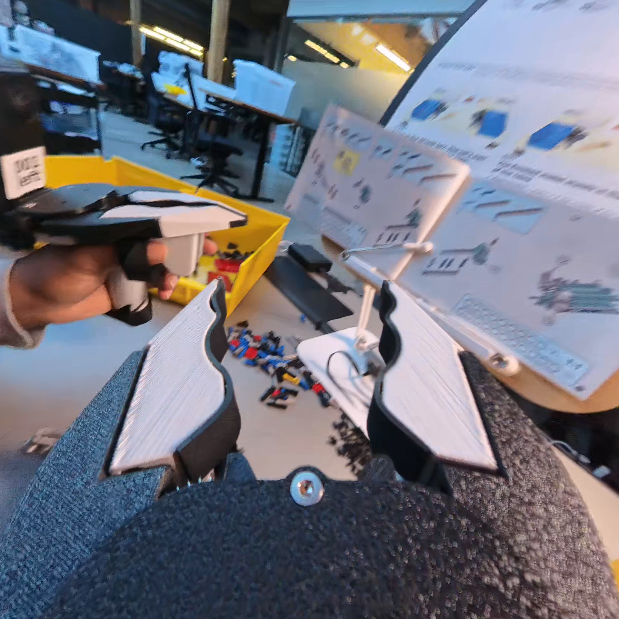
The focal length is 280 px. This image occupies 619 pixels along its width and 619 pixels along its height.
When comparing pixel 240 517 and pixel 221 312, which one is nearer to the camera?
pixel 240 517

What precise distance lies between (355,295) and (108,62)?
6.935 m

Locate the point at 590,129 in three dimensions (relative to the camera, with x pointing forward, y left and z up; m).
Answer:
(0.236, -0.236, 0.151)

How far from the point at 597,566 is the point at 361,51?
6.049 meters

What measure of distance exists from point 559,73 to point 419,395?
36.3 centimetres

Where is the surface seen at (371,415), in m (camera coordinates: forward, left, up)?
(0.078, -0.018, -0.030)

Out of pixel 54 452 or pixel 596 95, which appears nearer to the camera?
pixel 54 452

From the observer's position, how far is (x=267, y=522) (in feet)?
0.155

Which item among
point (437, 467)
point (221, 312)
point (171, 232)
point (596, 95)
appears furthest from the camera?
point (596, 95)

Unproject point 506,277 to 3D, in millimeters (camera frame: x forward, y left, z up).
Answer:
(250, -176, 28)

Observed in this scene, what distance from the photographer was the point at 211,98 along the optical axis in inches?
131.17

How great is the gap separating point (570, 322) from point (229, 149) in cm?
335.4

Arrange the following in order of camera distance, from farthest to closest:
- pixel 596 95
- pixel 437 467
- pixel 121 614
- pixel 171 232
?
1. pixel 596 95
2. pixel 171 232
3. pixel 437 467
4. pixel 121 614

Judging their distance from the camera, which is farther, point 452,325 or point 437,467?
point 452,325

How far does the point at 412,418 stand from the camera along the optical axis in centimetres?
6.9

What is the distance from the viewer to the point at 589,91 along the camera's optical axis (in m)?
0.243

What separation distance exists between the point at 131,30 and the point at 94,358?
7.431 meters

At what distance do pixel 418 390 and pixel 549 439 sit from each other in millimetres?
1882

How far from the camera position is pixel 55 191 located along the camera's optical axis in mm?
225

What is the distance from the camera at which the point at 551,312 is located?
22.9cm

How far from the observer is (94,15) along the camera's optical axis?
14.823ft

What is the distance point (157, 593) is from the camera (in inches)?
1.56

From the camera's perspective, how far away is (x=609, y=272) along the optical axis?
0.215m
